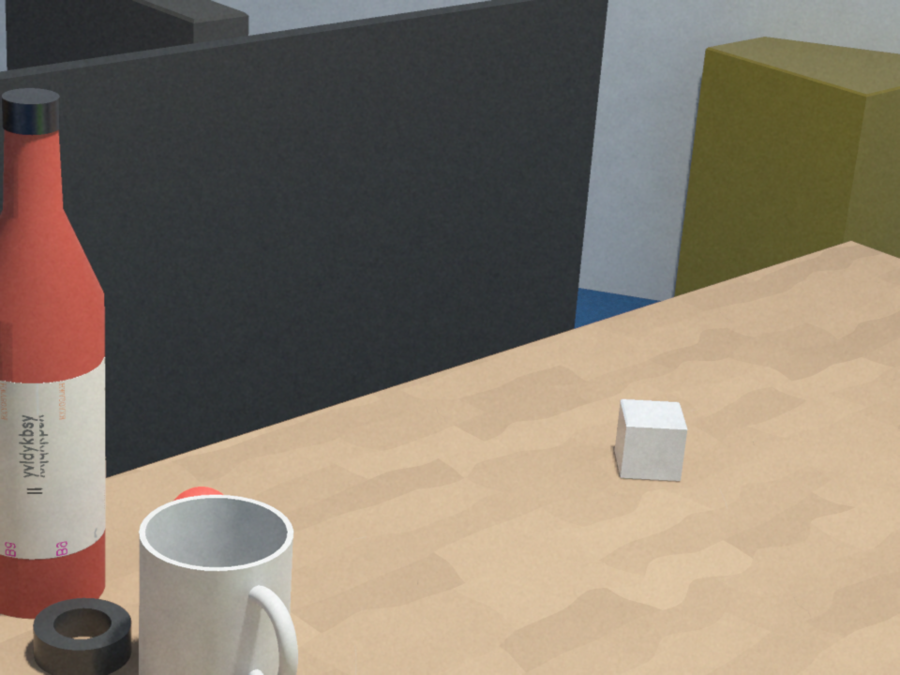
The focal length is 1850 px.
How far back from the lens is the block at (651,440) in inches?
49.9 in
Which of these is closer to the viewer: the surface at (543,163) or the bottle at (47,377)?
The bottle at (47,377)
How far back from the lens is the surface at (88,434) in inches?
41.0 in
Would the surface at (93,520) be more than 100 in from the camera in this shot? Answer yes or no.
No
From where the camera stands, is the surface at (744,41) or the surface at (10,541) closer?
The surface at (10,541)
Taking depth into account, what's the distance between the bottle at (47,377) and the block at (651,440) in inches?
17.5 in
